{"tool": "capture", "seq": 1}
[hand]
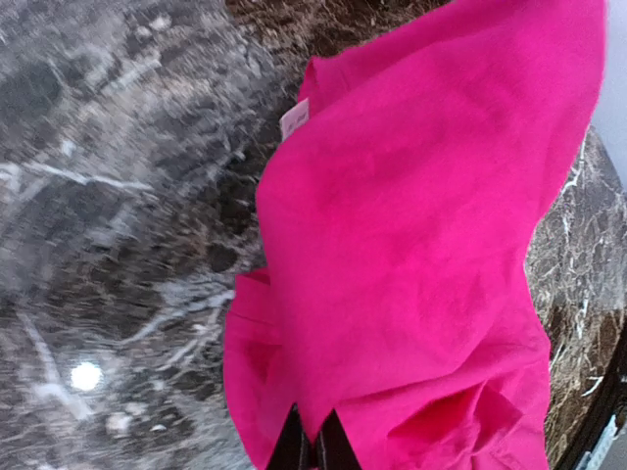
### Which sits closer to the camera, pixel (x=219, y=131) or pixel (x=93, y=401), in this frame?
pixel (x=93, y=401)

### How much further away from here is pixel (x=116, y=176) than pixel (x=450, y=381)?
0.027 m

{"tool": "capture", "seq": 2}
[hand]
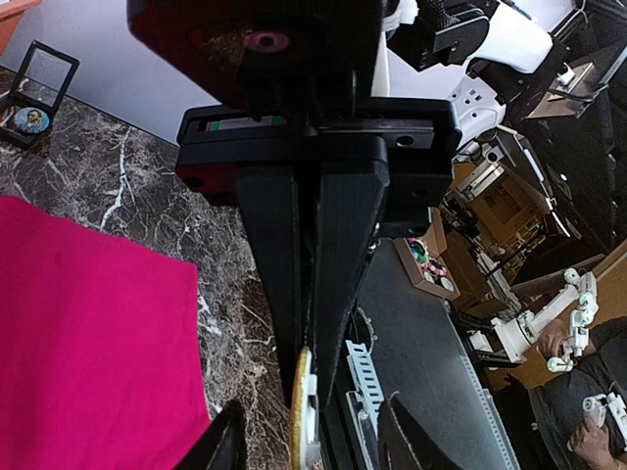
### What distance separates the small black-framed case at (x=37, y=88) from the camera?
0.292 m

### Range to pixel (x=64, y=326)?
0.197 m

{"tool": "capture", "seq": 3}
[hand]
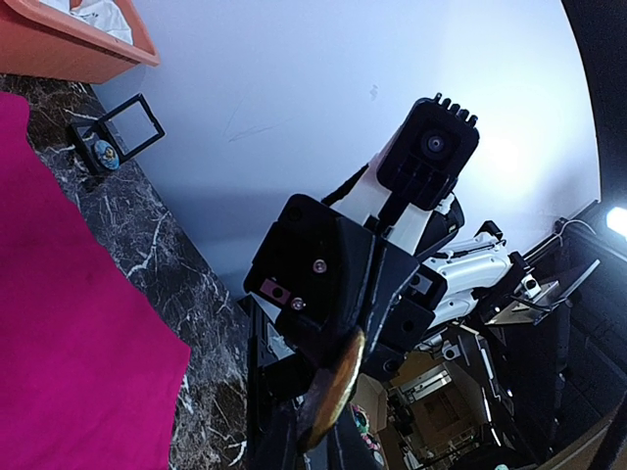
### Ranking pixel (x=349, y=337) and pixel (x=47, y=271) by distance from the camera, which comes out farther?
pixel (x=47, y=271)

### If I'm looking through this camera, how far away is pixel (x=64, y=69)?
0.291 m

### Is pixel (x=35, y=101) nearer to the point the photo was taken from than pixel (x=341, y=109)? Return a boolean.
true

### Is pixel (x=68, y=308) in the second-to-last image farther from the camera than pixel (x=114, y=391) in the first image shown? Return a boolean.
true

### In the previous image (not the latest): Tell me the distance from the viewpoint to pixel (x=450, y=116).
0.103 m

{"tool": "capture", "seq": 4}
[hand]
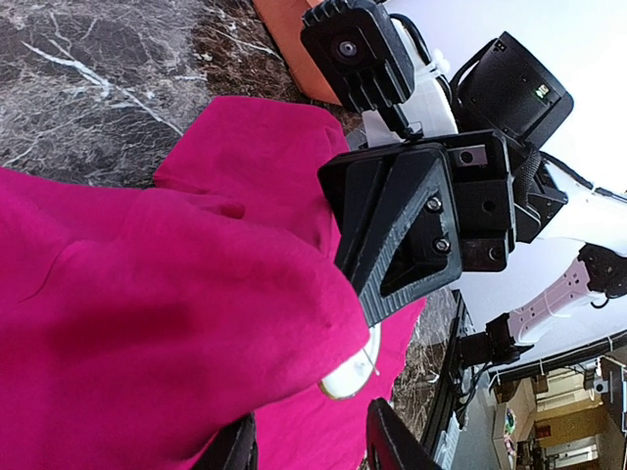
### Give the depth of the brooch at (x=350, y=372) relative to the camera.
0.111 m

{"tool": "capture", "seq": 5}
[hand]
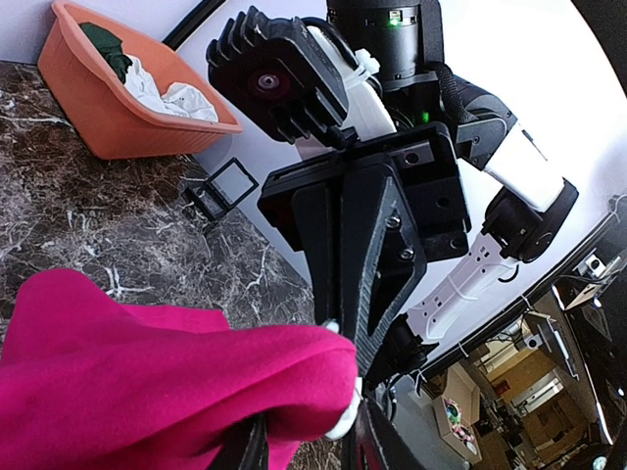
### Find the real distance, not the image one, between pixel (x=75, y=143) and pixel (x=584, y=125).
0.997 m

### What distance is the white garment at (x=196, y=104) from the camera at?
0.631 m

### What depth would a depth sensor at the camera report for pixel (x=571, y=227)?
0.653 m

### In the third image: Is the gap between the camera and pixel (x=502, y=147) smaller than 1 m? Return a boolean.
true

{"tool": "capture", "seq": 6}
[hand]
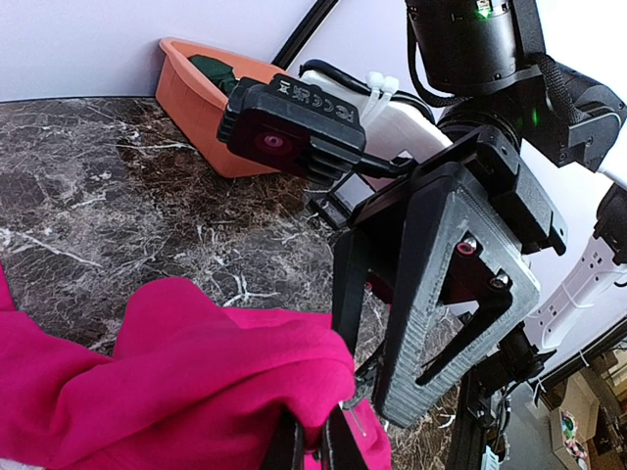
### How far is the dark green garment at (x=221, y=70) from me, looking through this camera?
0.545 m

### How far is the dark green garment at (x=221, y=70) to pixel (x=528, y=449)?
0.919 m

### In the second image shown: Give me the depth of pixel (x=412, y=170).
0.117 m

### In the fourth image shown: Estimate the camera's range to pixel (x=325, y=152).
0.349 m

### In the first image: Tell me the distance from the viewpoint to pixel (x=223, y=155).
0.187 m

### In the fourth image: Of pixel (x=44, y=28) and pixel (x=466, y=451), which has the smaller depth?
pixel (x=44, y=28)

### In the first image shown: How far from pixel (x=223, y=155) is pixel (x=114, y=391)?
0.147 m

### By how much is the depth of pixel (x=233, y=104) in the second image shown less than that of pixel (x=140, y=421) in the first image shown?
0.079 m

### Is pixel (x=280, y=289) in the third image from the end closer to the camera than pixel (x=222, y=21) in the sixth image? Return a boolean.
true

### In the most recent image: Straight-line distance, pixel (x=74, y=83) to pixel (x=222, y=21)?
0.286 m

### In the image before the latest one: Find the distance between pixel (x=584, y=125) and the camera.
0.578 m

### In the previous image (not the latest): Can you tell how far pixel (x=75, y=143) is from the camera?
0.346 m

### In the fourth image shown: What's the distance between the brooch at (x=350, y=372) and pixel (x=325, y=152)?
0.275 m

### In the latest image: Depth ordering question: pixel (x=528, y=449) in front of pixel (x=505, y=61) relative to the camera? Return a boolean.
false

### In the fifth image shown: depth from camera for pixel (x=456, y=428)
0.710 m

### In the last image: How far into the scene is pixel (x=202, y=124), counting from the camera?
0.437 m

